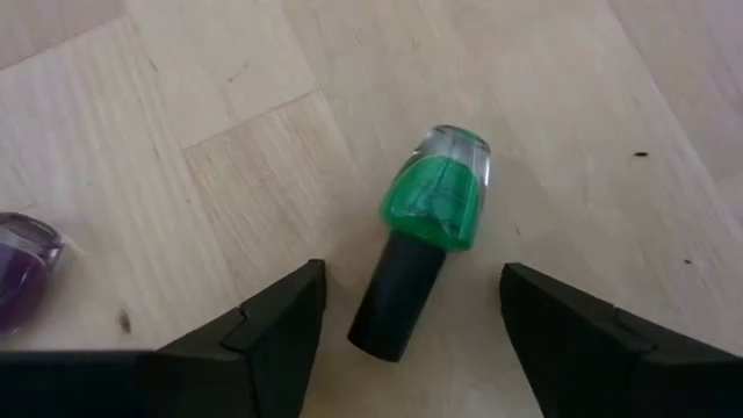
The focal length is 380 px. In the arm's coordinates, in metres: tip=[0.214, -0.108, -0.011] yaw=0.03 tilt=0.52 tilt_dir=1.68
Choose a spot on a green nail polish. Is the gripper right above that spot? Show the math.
Green nail polish: at (425, 232)
Spot straight below the gripper: (409, 275)
Error right in the picture: about 0.002 m
Error up in the picture: about 0.011 m
Picture right, in the arm's axes = (cos(yaw), sin(yaw)) = (cos(0.03), sin(0.03)) = (1.000, 0.030)
Picture up, in the arm's axes = (-sin(yaw), cos(yaw)) = (-0.030, 1.000)
Move = error right * picture right + error up * picture up = 0.002 * (1.000, 0.030) + 0.011 * (-0.030, 1.000) = (0.002, 0.011) m
Goal = tip + move = (0.214, -0.108) + (0.002, 0.011) = (0.216, -0.097) m
Length of the move = sqrt(0.002^2 + 0.011^2) = 0.011 m
Lined up (within 0.02 m)? 0.011 < 0.02, so yes
